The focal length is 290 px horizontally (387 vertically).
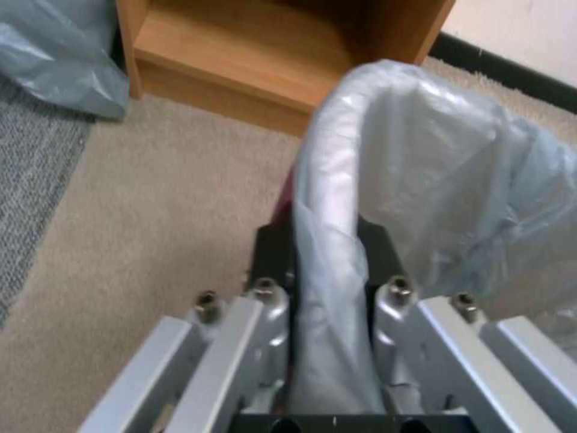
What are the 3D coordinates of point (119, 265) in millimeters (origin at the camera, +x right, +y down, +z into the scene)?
(-193, 44, 335)

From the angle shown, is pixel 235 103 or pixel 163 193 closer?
pixel 163 193

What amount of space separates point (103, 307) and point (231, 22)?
0.36 m

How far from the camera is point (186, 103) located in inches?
17.87

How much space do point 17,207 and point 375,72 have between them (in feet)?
1.34

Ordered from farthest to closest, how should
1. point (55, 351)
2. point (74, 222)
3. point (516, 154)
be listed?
1. point (74, 222)
2. point (55, 351)
3. point (516, 154)

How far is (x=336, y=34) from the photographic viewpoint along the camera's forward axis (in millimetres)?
534

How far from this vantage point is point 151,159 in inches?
16.00

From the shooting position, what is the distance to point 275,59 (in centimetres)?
45.8

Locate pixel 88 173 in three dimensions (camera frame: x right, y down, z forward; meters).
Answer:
(-0.256, -0.039, 0.375)

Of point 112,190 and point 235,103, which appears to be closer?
point 112,190

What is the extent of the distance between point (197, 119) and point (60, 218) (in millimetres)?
202

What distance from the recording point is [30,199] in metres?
0.34

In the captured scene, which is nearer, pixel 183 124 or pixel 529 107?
pixel 183 124

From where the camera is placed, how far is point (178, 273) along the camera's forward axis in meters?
0.35

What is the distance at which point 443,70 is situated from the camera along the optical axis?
28.78 inches

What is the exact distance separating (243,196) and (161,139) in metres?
0.13

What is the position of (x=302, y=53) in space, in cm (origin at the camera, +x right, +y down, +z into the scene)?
(2.3, -19.8, 48.3)

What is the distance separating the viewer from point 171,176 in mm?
404

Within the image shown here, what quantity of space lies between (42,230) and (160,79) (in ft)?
0.69

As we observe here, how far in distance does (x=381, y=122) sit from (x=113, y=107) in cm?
38.0

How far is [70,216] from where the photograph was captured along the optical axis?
34.5 cm

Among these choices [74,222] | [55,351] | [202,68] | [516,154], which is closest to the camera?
[516,154]
